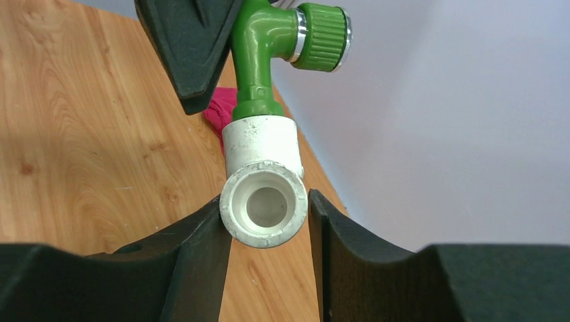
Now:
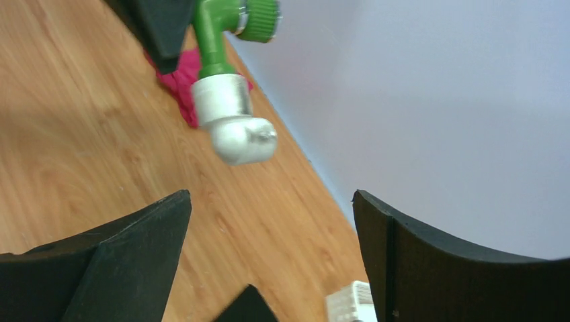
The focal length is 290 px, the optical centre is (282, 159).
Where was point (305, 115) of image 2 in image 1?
[344, 160]
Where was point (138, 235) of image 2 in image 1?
on the gripper
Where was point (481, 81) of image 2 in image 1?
[549, 141]
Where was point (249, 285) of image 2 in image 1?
out of view
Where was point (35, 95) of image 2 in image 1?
[88, 126]
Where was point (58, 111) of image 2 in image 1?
[107, 143]
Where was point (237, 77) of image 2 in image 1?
moved
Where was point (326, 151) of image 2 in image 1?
[364, 200]
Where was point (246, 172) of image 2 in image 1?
hidden
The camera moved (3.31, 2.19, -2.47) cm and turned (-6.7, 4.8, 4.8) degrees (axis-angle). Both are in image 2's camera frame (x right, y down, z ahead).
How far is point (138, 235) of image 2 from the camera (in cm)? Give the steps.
In image 1: it moves with the camera, so can't triangulate
Depth by eye ≈ 9.6 cm
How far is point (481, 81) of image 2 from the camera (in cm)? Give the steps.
In image 1: (549, 141)
Lens distortion: small
Without the rotation = (549, 141) rotated by (6.7, -4.8, -4.8) degrees = (508, 89)
Disparity in x = 508 - 481 = 27 px
Pixels from centre = 508 - 282 = 226 px
Depth = (focal length × move right - pixels from centre × move ahead) / disparity = (290 × 3.31 - 226 × (-2.47)) / 27 = (959.9 - (-558.22)) / 27 = 1518.12 / 27 = 56.2 cm
